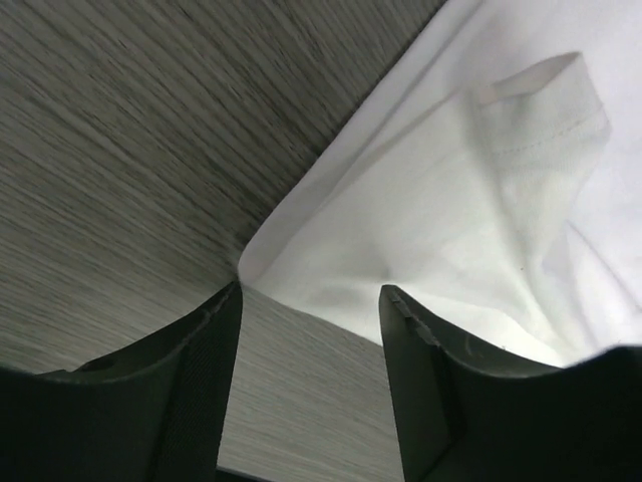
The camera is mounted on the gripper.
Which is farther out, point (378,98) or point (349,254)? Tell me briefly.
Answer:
I'd go with point (349,254).
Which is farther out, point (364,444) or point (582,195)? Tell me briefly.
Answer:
I'd go with point (364,444).
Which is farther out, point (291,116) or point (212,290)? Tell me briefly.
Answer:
I'd go with point (212,290).
